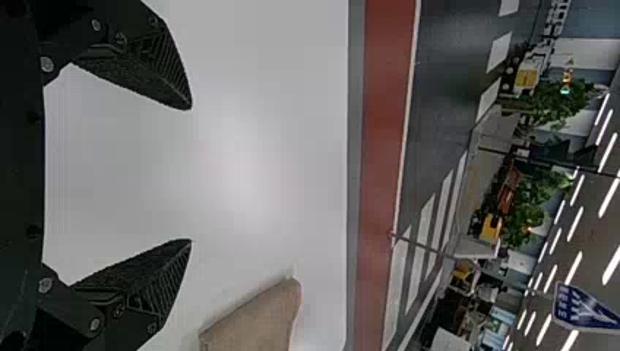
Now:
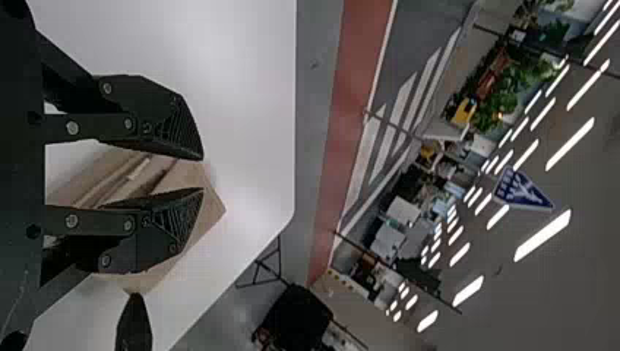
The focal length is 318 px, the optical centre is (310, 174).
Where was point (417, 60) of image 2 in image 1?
[433, 183]
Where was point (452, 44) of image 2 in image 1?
[463, 165]
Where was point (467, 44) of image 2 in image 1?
[477, 164]
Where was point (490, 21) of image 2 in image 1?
[492, 143]
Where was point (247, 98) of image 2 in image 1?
[308, 223]
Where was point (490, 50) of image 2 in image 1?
[500, 167]
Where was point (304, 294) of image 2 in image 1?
out of view
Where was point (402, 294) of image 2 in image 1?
out of view
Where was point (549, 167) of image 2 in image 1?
[605, 280]
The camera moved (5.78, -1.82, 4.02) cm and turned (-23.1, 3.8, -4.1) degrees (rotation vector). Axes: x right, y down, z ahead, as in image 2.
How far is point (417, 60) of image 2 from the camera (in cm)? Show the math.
In image 1: (433, 183)
Lens distortion: small
Without the rotation = (433, 183) rotated by (23.1, -3.8, 4.1) degrees = (420, 59)
Shift in x = 420 - 417 = 3 px, too small to triangulate
Estimated depth ≈ 427.3 cm
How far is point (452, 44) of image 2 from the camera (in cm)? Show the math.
In image 1: (463, 165)
Lens distortion: small
Without the rotation = (463, 165) rotated by (23.1, -3.8, 4.1) degrees = (455, 42)
Shift in x = 455 - 452 = 3 px, too small to triangulate
Estimated depth ≈ 561.2 cm
